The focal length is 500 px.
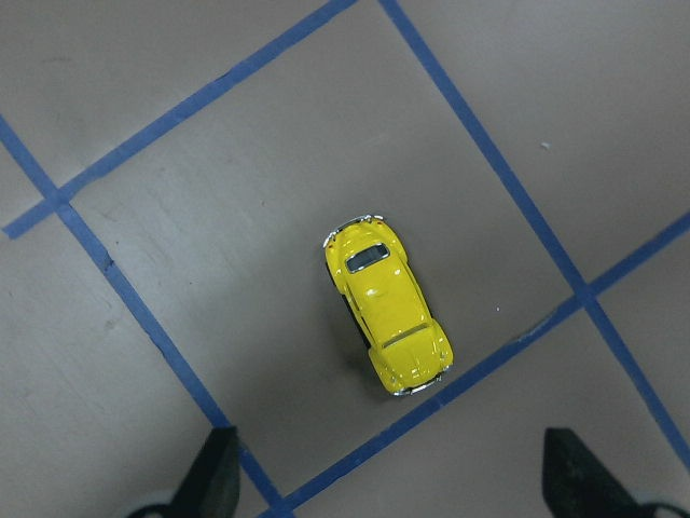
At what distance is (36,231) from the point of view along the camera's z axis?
0.966 feet

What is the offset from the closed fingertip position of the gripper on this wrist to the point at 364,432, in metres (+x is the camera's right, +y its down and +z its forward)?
(-0.002, 0.051, 0.153)

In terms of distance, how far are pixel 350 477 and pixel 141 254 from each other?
0.189 meters

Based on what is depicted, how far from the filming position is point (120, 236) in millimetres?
297

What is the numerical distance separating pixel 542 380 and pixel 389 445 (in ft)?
0.346

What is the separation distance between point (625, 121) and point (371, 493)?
28.3 centimetres

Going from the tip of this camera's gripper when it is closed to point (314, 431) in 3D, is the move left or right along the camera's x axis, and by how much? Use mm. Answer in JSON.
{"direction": "left", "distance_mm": 34}

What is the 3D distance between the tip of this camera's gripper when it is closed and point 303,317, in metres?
0.153

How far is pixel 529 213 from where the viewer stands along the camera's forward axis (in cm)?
31.0

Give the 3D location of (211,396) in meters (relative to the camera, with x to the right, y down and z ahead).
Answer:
(-0.085, 0.085, 0.306)

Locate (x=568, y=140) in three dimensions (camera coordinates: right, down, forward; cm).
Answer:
(13.6, -7.3, 30.9)

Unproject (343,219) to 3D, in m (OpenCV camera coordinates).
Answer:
(-0.004, -0.023, 0.305)

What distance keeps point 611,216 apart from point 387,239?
0.479ft

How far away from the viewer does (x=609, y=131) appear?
310mm

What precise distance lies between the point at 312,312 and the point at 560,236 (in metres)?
0.162

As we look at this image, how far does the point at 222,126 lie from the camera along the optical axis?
0.974 feet

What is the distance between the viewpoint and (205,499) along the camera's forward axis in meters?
0.114

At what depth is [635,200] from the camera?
31.4 cm

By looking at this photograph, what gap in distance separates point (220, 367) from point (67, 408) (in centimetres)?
9.5

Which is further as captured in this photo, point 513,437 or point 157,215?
point 513,437

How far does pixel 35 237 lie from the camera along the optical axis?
0.295 meters

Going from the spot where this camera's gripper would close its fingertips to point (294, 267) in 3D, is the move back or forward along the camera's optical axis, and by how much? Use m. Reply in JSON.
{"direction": "forward", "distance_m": 0.144}

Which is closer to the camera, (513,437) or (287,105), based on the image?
(287,105)

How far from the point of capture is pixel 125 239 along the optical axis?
0.976 feet
